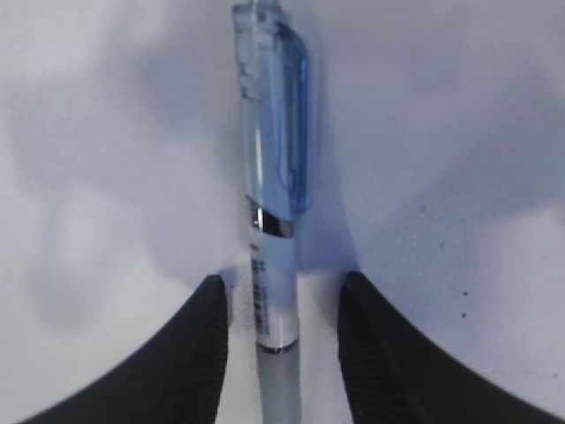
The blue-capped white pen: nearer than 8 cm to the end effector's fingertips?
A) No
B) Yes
B

